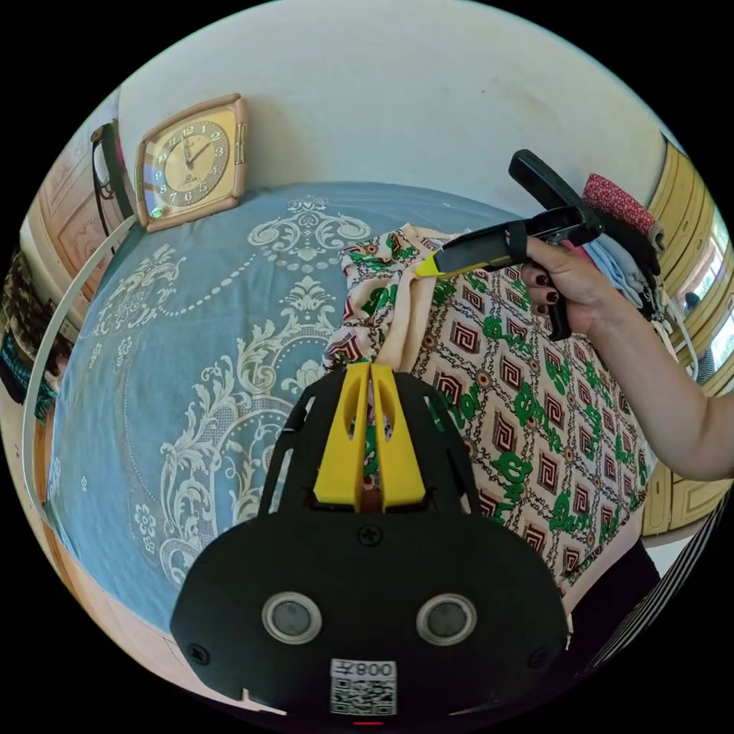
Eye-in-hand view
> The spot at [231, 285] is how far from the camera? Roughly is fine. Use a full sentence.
The distance from the camera to the spot at [231, 285] is 26cm.
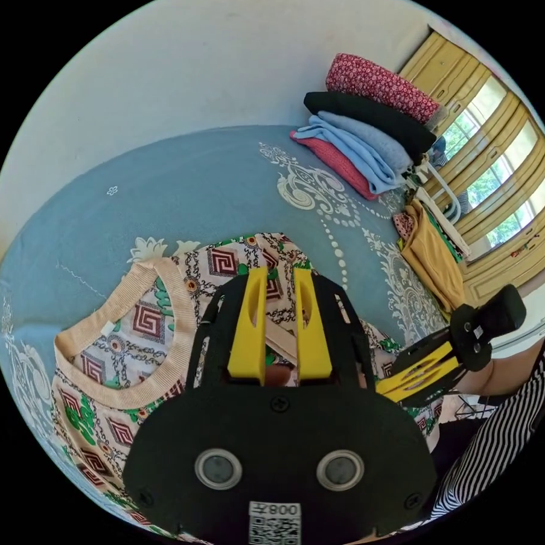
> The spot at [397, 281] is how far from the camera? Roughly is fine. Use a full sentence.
The distance from the camera to the spot at [397, 281] is 32cm.
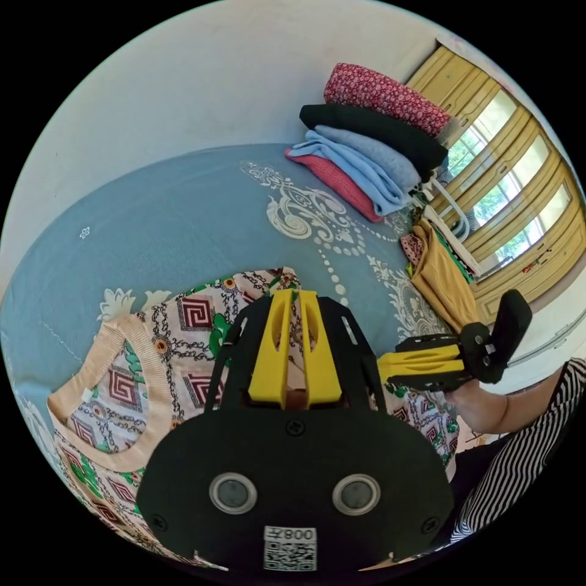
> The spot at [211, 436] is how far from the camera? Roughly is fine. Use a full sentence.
The distance from the camera to the spot at [211, 436] is 4cm.
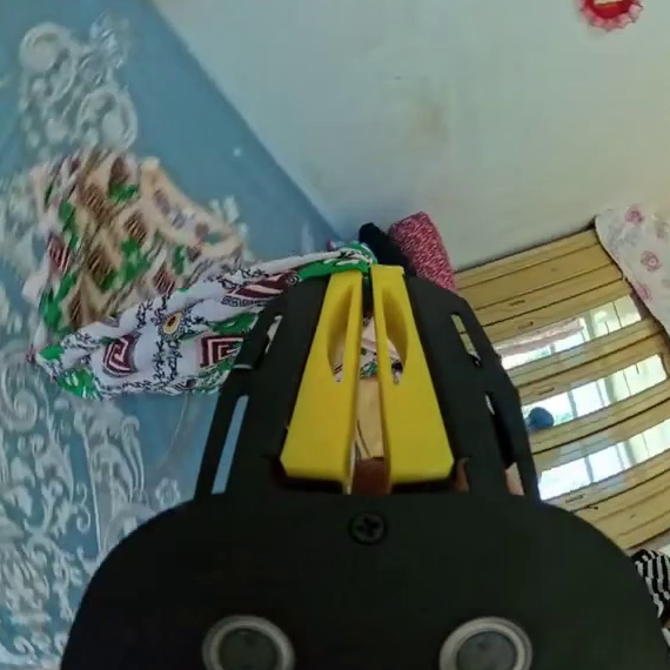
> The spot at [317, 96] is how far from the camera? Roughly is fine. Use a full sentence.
The distance from the camera to the spot at [317, 96] is 67cm.
